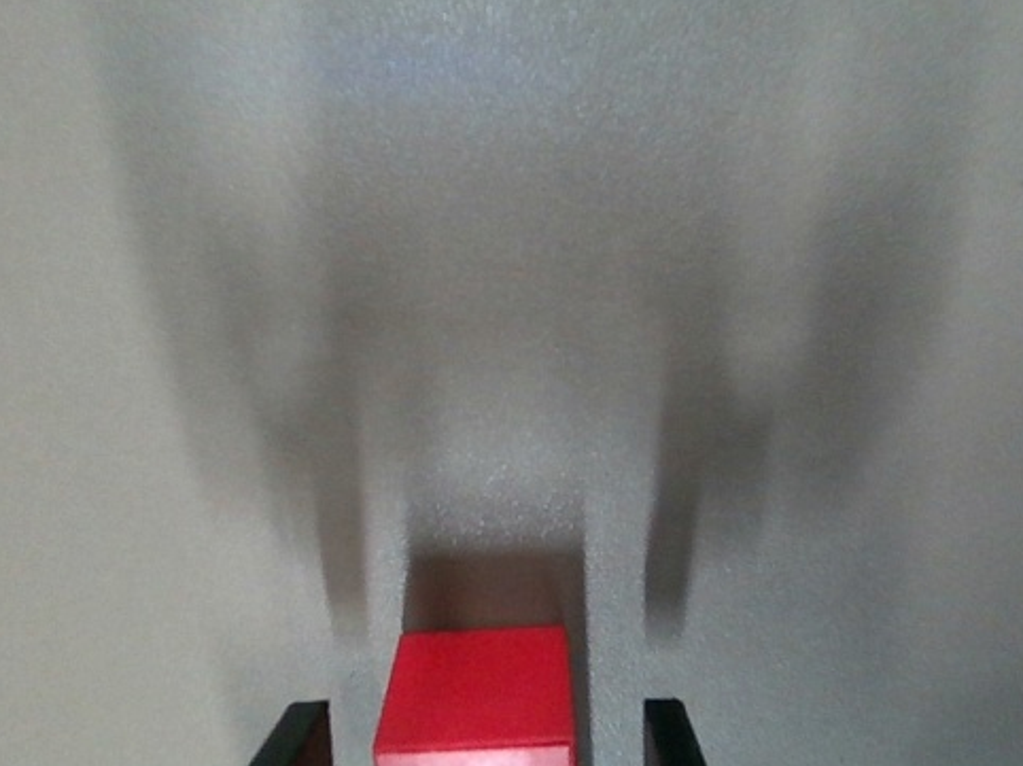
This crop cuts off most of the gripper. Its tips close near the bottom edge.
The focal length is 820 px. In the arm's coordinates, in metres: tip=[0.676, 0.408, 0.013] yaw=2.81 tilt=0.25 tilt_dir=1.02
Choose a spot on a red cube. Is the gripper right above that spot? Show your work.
Red cube: at (476, 752)
Where the gripper would land: (485, 735)
Offset right in the picture: about 0.002 m
Offset up in the picture: about 0.016 m, ignoring height (the point only appears below the landing spot because of the viewpoint)
Picture right, in the arm's axes = (cos(yaw), sin(yaw)) = (cos(2.81), sin(2.81)) = (-0.946, 0.326)
Picture up, in the arm's axes = (-sin(yaw), cos(yaw)) = (-0.326, -0.946)
Move = offset right * picture right + offset up * picture up = 0.002 * (-0.946, 0.326) + 0.016 * (-0.326, -0.946) = (-0.007, -0.014) m
New position = tip + move = (0.676, 0.408) + (-0.007, -0.014) = (0.669, 0.394) m
Distance to move = sqrt((-0.007)^2 + (-0.014)^2) = 0.016 m
Lined up (within 0.02 m)? 0.016 < 0.02, so yes
